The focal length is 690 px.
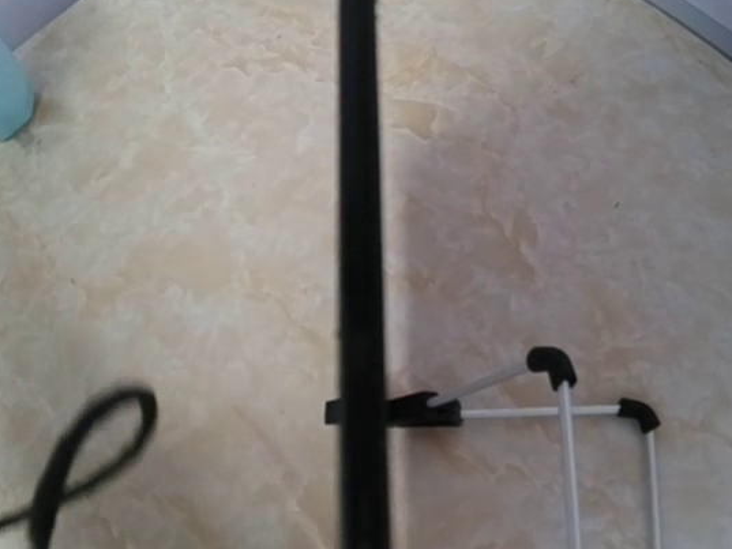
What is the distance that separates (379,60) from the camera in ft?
1.61

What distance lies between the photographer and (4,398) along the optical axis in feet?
1.46

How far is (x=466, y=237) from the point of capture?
0.43 metres

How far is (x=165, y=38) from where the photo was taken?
0.54 m

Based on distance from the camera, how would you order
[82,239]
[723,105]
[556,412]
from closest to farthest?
[556,412], [723,105], [82,239]

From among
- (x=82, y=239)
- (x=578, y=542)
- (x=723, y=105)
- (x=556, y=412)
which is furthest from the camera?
(x=82, y=239)

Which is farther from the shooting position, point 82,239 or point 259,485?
point 82,239

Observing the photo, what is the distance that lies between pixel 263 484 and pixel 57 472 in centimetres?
14.1

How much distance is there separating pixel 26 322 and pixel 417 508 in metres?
0.30

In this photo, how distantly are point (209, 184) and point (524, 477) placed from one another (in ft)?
0.93

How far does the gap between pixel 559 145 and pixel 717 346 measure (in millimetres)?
161

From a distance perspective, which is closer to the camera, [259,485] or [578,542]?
[578,542]

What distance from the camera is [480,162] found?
445 mm

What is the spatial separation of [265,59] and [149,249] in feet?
0.56

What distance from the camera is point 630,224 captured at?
0.41 meters

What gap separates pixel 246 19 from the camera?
1.750 feet

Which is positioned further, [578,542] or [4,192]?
[4,192]

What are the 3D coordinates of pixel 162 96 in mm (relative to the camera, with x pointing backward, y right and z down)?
(-519, -157, -139)

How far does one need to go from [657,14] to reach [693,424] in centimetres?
29.3

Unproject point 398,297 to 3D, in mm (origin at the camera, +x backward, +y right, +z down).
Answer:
(-420, 20, 14)

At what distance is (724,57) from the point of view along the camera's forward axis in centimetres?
44.3

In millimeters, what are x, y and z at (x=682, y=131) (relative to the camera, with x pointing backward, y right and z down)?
(-427, 207, -93)

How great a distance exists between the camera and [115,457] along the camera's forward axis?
1.356 ft
